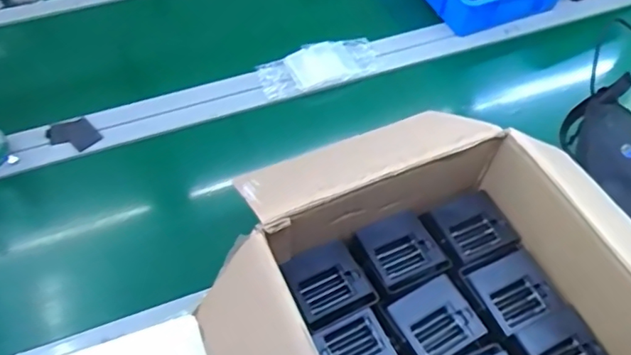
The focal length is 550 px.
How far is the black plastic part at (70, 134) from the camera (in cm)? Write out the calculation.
Endpoints: (50, 142), (98, 131)
Physical size ≈ 8.6 cm
Size in pixels = sqrt((98 - 50)^2 + (142 - 131)^2) = 49 px
Depth = focal length * physical size / size in pixels = 550 * 8.6 / 49 = 96.5 cm
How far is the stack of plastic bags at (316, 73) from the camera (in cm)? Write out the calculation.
Endpoints: (259, 82), (373, 49)
Physical size ≈ 22.3 cm
Size in pixels = sqrt((373 - 259)^2 + (82 - 49)^2) = 119 px
Depth = focal length * physical size / size in pixels = 550 * 22.3 / 119 = 103.1 cm
